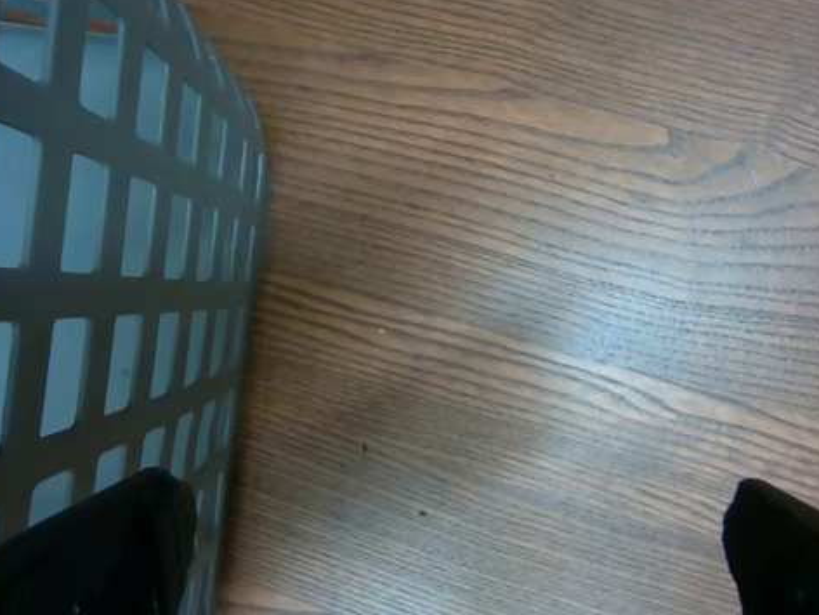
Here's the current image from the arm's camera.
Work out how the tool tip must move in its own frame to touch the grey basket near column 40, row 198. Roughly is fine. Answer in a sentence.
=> The fingertips will meet the grey basket near column 40, row 198 after a gripper-frame move of 8 cm left, 4 cm up and 4 cm forward.
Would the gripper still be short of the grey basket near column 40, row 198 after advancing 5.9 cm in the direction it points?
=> No.
